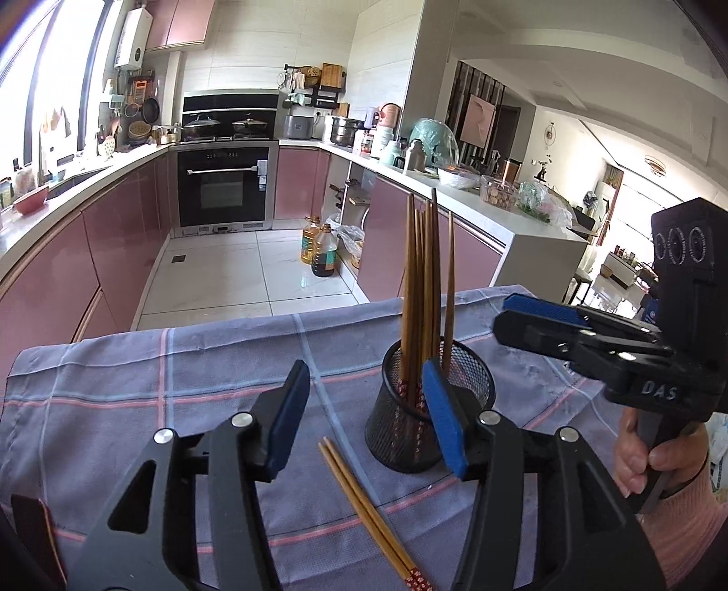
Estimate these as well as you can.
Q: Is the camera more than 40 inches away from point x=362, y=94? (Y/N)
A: Y.
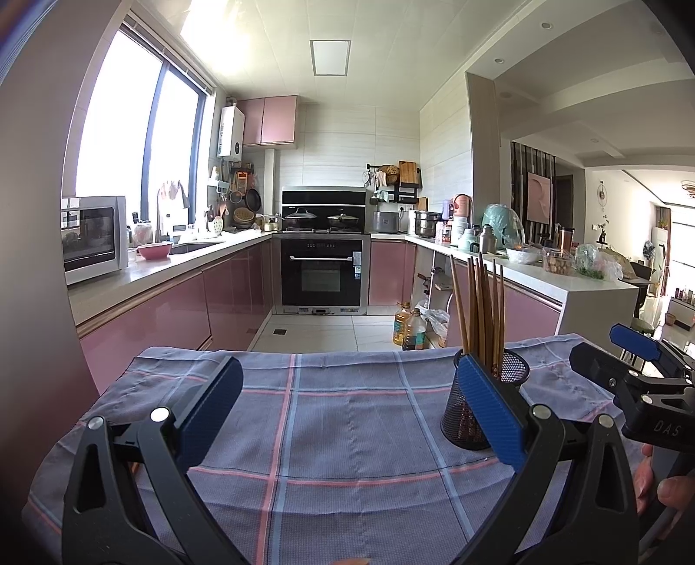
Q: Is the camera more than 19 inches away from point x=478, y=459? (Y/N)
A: N.
